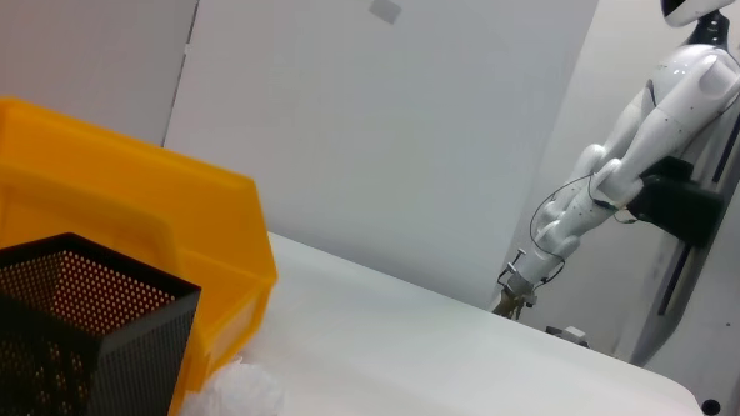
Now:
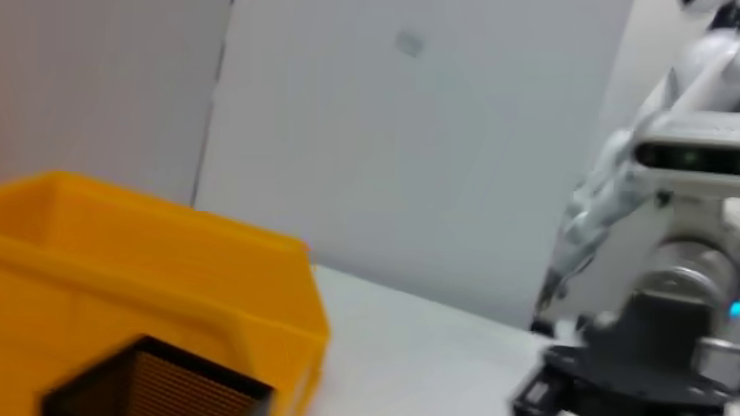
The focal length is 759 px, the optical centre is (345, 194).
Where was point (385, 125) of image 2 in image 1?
[354, 96]
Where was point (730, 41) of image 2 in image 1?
[710, 59]
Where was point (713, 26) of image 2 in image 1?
[694, 45]
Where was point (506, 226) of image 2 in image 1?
[470, 204]
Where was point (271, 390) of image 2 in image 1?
[195, 290]
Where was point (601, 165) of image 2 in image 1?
[576, 177]
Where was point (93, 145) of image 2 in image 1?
[51, 83]
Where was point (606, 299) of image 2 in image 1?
[578, 314]
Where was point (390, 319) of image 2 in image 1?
[346, 285]
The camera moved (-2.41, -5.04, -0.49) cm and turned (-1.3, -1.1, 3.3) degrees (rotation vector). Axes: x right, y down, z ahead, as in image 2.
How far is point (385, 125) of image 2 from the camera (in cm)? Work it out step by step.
Match in image 1: (354, 96)
Lens distortion: small
Without the rotation = (354, 96) rotated by (1.3, 1.1, -3.3) degrees = (362, 78)
Disparity in y = 78 - 125 = -47 px
Pixels from centre = 78 - 194 = -116 px
Depth = (focal length × move down - pixels from centre × move ahead) / disparity = (759 × (-5.04) - (-116) × (-0.49)) / (-47) = (-3825.36 - 56.84) / (-47) = -3882.2 / (-47) = 82.6 cm
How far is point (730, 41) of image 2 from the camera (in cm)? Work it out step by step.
Match in image 1: (710, 59)
Lens distortion: small
Without the rotation = (710, 59) rotated by (1.3, 1.1, -3.3) degrees = (721, 18)
Disparity in y = 18 - 41 = -23 px
Pixels from centre = 18 - 194 = -176 px
Depth = (focal length × move down - pixels from centre × move ahead) / disparity = (759 × (-5.04) - (-176) × (-0.49)) / (-23) = (-3825.36 - 86.24) / (-23) = -3911.6 / (-23) = 170.1 cm
